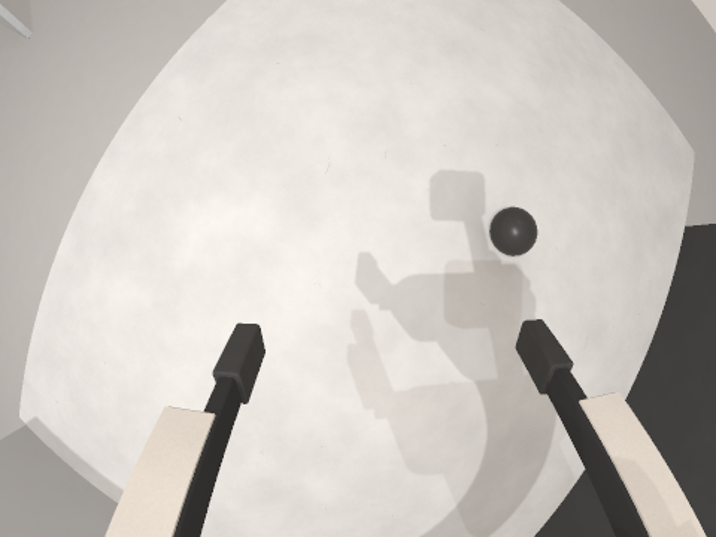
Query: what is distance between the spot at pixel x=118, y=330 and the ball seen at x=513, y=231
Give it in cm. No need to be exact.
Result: 35 centimeters
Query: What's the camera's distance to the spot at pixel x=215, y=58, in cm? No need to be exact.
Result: 25 centimeters
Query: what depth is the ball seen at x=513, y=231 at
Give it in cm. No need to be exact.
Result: 24 centimeters
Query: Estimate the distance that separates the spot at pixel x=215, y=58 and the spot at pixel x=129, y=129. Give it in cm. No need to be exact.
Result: 11 centimeters
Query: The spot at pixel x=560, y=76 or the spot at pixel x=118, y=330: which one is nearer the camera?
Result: The spot at pixel x=118, y=330
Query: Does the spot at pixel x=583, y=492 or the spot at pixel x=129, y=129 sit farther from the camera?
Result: The spot at pixel x=583, y=492
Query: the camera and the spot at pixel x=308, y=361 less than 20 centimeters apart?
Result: No
